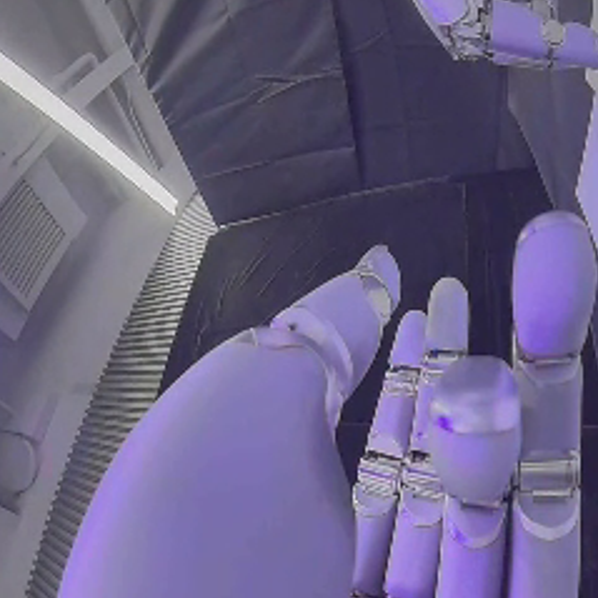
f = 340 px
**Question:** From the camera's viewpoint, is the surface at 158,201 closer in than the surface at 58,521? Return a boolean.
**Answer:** false

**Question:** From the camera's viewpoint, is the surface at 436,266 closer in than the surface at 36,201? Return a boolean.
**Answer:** true

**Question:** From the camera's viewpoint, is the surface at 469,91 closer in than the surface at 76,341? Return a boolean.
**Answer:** true

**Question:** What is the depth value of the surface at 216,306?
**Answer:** 1.37m

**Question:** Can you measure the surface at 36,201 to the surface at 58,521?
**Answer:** 1.45m

